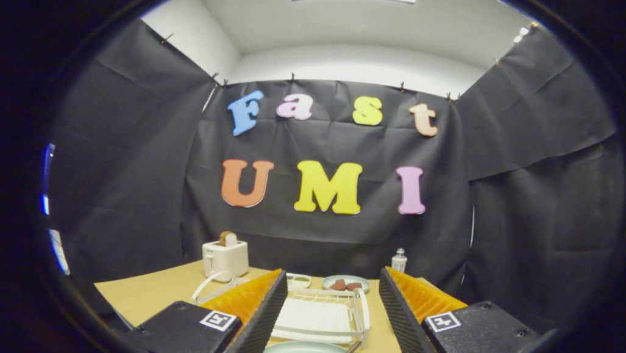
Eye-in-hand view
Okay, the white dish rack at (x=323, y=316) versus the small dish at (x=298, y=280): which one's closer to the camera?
white dish rack
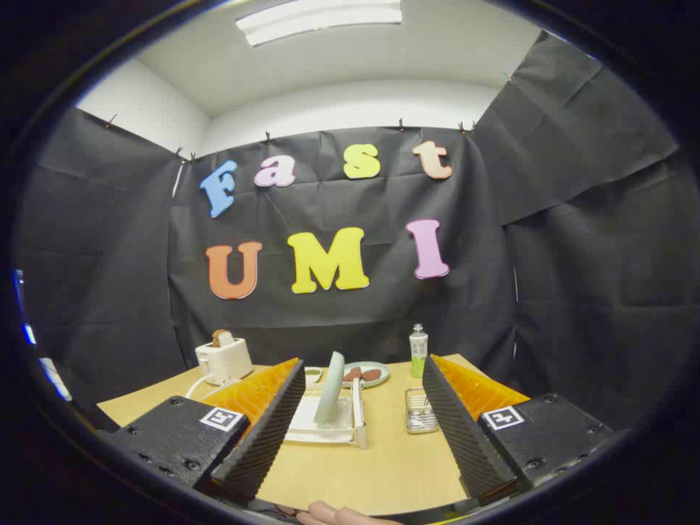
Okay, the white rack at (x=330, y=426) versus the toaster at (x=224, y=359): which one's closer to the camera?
white rack
